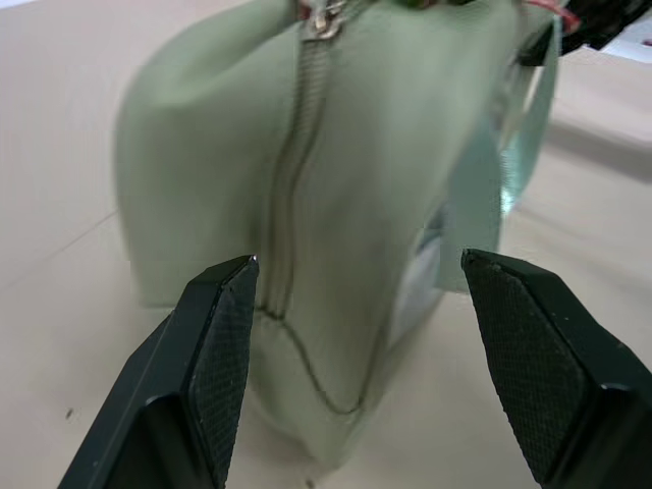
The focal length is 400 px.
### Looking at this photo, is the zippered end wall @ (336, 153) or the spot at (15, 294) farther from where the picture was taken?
The spot at (15, 294) lies farther out.

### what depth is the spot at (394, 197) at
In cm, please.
It's about 8.6cm away.

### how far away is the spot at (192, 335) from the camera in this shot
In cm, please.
It's about 6.6cm away.

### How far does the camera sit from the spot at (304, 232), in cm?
Close to 9.7cm.

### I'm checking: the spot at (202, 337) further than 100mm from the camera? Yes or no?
no

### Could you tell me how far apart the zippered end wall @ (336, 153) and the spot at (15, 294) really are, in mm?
Straight line: 215mm.

